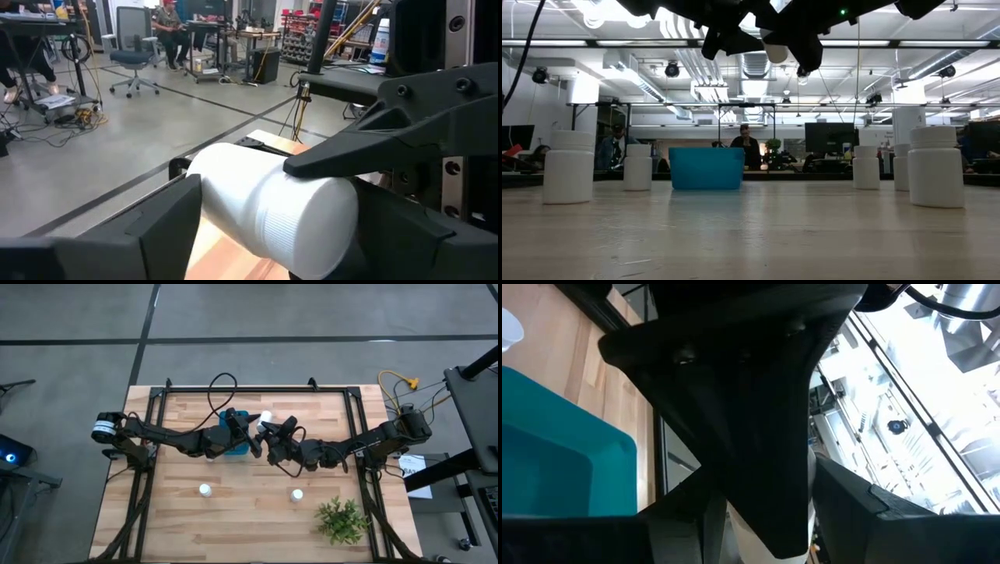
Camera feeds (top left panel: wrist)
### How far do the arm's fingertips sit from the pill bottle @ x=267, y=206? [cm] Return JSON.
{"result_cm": 3}

